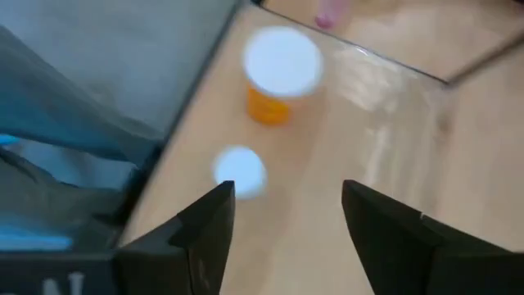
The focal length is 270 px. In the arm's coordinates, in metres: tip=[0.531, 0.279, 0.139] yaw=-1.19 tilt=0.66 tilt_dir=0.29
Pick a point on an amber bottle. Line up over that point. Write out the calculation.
Amber bottle: at (278, 78)
Where the gripper would land: (267, 207)
Offset right in the picture ≈ 0.000 m
Offset up in the picture ≈ 0.067 m
Picture right, in the arm's axes = (cos(yaw), sin(yaw)) = (cos(-1.19), sin(-1.19)) = (0.372, -0.928)
Picture up, in the arm's axes = (-sin(yaw), cos(yaw)) = (0.928, 0.372)
Move = offset right · picture right + offset up · picture up = 0.000 · (0.372, -0.928) + 0.067 · (0.928, 0.372) = (0.062, 0.025) m
Target = tip + move = (0.531, 0.279) + (0.062, 0.025) = (0.593, 0.304) m
Distance to move = √(0.062² + 0.025²) = 0.067 m
Lined up before moving (within 0.02 m)? 0.067 ≥ 0.02, so no
